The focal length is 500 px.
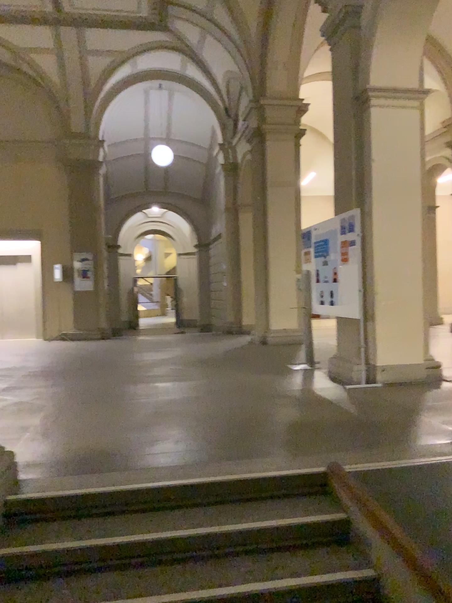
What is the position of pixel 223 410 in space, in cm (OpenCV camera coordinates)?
(-1, 102, 445)

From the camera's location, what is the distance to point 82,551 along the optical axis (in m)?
2.44

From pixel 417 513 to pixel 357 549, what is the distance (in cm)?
35

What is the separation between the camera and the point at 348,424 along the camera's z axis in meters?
3.91

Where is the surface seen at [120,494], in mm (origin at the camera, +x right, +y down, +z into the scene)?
(-582, 1107, 2773)

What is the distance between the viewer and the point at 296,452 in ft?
10.8

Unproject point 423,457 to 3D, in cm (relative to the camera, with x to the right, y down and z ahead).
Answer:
(124, 101, 312)

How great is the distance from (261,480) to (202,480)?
1.14 ft

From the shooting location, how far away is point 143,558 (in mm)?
2459

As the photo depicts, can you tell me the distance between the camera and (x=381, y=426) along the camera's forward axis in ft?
12.5

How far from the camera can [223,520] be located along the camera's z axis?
2.64 metres

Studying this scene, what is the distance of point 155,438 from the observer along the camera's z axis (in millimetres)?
3650

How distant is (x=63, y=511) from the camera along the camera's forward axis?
106 inches

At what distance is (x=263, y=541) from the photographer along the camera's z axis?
2.60m
